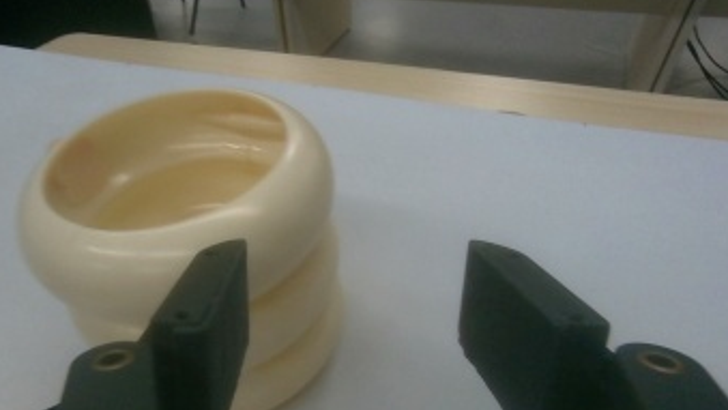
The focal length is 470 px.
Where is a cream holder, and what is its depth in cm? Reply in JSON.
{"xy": [194, 170], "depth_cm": 18.9}
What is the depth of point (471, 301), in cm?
9.5
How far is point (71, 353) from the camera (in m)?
0.217
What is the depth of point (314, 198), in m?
0.140
